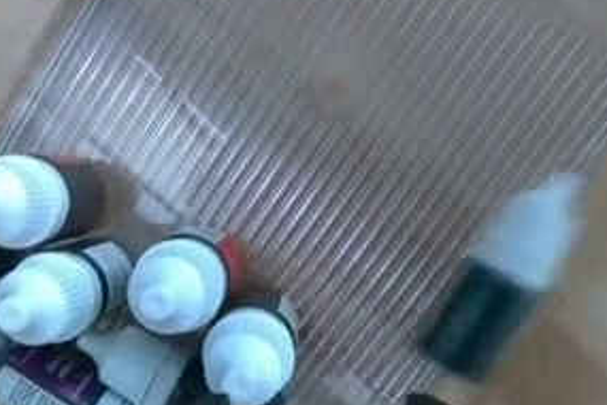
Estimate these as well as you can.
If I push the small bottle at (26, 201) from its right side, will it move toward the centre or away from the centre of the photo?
away from the centre
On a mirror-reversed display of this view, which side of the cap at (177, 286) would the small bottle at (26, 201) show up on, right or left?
right
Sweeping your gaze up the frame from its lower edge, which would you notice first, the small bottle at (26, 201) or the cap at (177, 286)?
the cap
